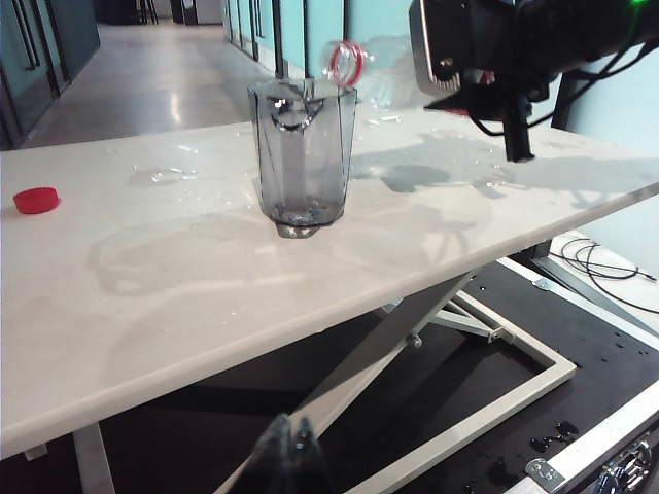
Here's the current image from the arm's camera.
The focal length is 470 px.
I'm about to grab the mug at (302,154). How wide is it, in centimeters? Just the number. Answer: 7.1
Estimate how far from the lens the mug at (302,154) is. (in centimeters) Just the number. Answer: 33.4
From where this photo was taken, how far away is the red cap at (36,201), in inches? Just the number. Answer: 15.5
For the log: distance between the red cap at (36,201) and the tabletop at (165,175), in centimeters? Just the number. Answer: 11.8
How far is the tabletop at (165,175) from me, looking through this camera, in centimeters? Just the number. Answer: 47.7
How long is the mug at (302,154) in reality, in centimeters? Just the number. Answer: 12.1
